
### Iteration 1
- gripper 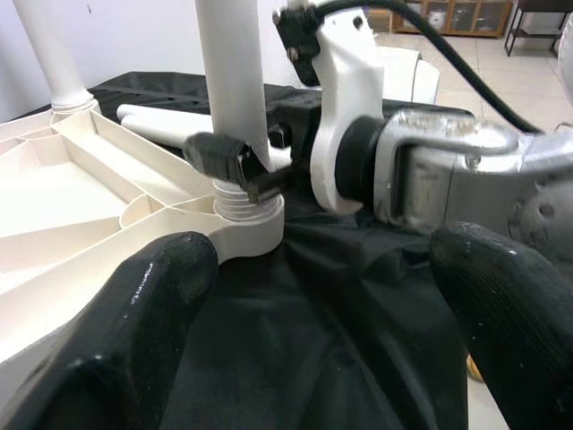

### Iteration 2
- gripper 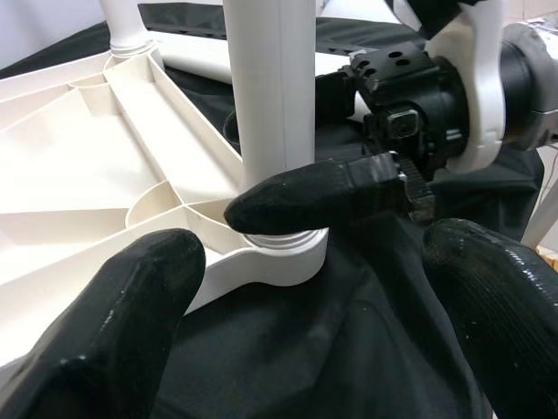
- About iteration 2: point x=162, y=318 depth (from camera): 7.3 centimetres
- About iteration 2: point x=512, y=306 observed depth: 6.4 centimetres
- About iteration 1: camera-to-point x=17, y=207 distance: 31.2 centimetres
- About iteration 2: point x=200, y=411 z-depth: 16.5 centimetres
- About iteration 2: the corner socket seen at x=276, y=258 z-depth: 18.6 centimetres
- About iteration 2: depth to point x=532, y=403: 6.0 centimetres
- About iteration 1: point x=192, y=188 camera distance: 31.9 centimetres
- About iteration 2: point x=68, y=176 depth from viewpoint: 28.2 centimetres
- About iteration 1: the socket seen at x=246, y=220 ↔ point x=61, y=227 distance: 13.9 centimetres
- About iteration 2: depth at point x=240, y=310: 20.0 centimetres
